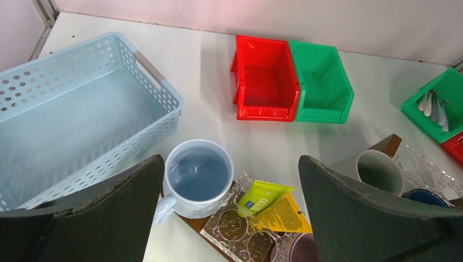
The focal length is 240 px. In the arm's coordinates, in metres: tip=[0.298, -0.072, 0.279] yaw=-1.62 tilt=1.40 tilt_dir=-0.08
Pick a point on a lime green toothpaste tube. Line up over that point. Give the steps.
Lime green toothpaste tube: at (264, 192)
Going straight down, the gripper lands at: (202, 223)
Gap right in the picture ≈ 0.060 m
Gap up in the picture ≈ 0.016 m
Picture right, in the arm's axes = (cos(yaw), sin(yaw)) = (cos(-1.62), sin(-1.62)) = (-0.049, -0.999)
Picture up, in the arm's axes = (-sin(yaw), cos(yaw)) = (0.999, -0.049)
Move = gap right * picture right + gap up * picture up = 0.060 * (-0.049, -0.999) + 0.016 * (0.999, -0.049) = (0.013, -0.061) m
Goal = tip + move = (0.298, -0.072) + (0.013, -0.061) = (0.311, -0.133) m
Distance to move = sqrt(0.013^2 + (-0.061)^2) = 0.062 m
Lined up before moving (within 0.02 m)? 0.062 >= 0.02, so no
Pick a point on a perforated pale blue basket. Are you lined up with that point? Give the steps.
Perforated pale blue basket: at (87, 112)
Going straight down, the gripper lands at: (202, 223)
Gap right in the picture ≈ -0.225 m
Gap up in the picture ≈ 0.192 m
Picture right, in the arm's axes = (cos(yaw), sin(yaw)) = (cos(-1.62), sin(-1.62)) = (-0.049, -0.999)
Picture up, in the arm's axes = (-sin(yaw), cos(yaw)) = (0.999, -0.049)
Move = gap right * picture right + gap up * picture up = -0.225 * (-0.049, -0.999) + 0.192 * (0.999, -0.049) = (0.203, 0.215) m
Goal = tip + move = (0.298, -0.072) + (0.203, 0.215) = (0.501, 0.143) m
Distance to move = sqrt(0.203^2 + 0.215^2) = 0.296 m
Lined up (within 0.02 m)? 0.296 >= 0.02, so no
